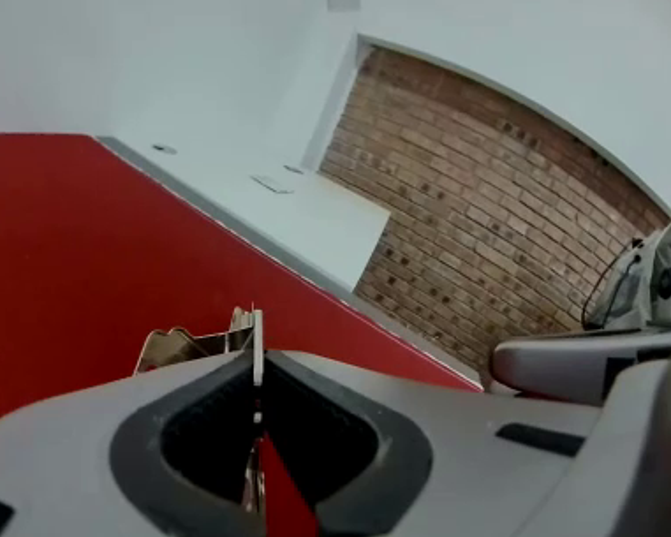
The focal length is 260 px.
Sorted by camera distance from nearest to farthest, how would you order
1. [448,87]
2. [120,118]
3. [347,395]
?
[347,395] < [120,118] < [448,87]

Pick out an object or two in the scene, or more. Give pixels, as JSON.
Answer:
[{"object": "clip", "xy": [252, 342]}]

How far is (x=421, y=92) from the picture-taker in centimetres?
112.1

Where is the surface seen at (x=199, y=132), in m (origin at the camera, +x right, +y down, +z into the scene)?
(-0.402, -0.416, 0.669)

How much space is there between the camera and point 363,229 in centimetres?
65.9

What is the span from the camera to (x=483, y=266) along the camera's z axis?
4.312 ft

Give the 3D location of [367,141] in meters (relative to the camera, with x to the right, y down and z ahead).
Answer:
(0.181, -0.621, 1.258)

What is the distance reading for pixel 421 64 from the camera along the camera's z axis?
1.07 m

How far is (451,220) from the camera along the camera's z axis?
1.29m

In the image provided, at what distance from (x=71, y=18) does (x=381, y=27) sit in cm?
117.5

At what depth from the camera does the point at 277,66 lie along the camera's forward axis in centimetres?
81.4

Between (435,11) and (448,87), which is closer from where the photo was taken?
(435,11)

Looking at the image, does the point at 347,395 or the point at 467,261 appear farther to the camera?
the point at 467,261

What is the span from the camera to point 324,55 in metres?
0.96

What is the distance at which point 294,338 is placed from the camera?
0.25 m

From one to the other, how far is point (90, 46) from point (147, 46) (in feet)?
0.45

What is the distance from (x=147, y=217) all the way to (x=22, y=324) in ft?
0.65

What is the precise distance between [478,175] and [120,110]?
140.0cm
